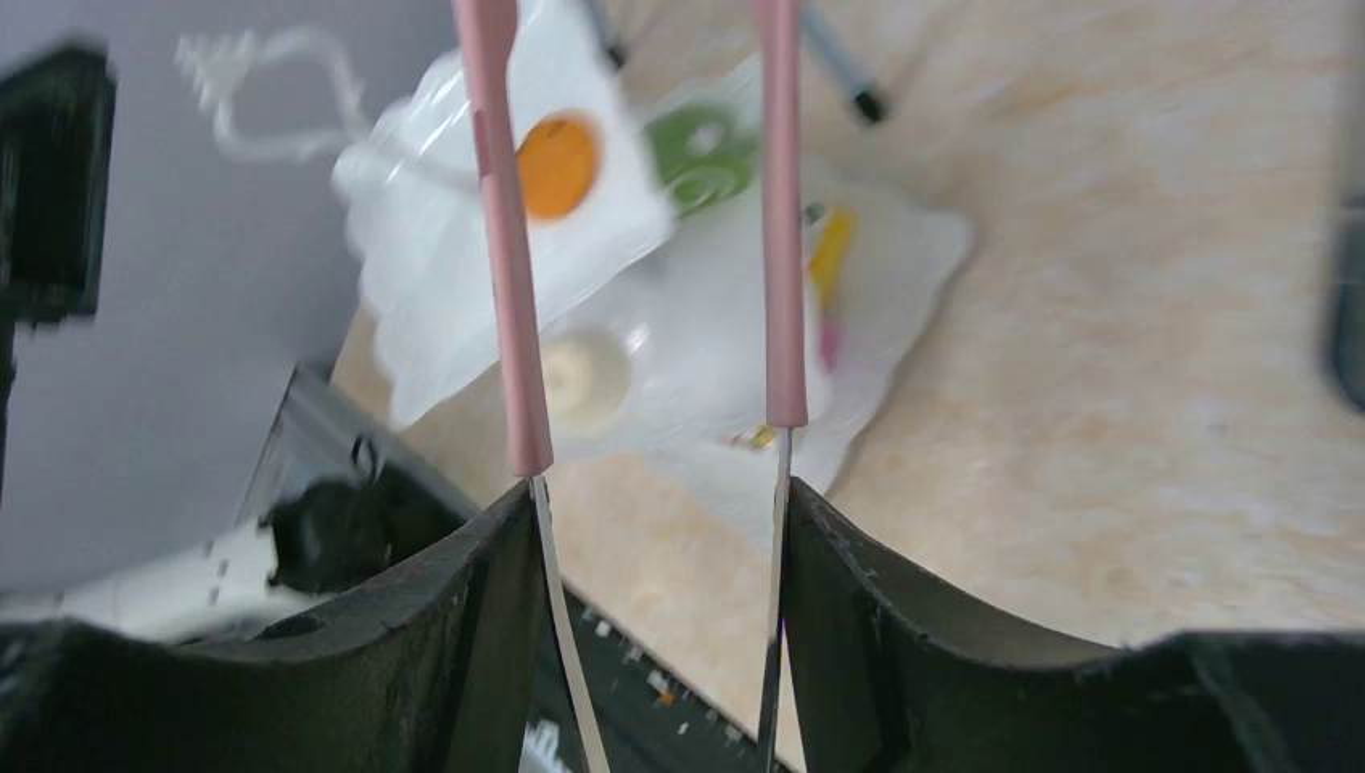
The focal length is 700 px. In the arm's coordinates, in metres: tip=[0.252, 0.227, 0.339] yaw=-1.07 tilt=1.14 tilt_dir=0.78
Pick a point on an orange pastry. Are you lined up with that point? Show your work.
Orange pastry: pixel (556, 153)
Where the gripper would land, going straight down: (940, 515)
Gap right in the picture ≈ -0.087 m
Gap up in the picture ≈ 0.133 m
Picture right, in the arm's axes = (cos(yaw), sin(yaw)) = (cos(-1.07), sin(-1.07)) = (0.480, -0.877)
Picture up, in the arm's axes = (-sin(yaw), cos(yaw)) = (0.877, 0.480)
Move = gap right × picture right + gap up × picture up = -0.087 × (0.480, -0.877) + 0.133 × (0.877, 0.480) = (0.075, 0.140) m
Goal = tip + move = (0.252, 0.227) + (0.075, 0.140) = (0.327, 0.367) m
Length of the move = √(0.075² + 0.140²) = 0.159 m
Lined up (within 0.02 m)? 0.159 ≥ 0.02, so no
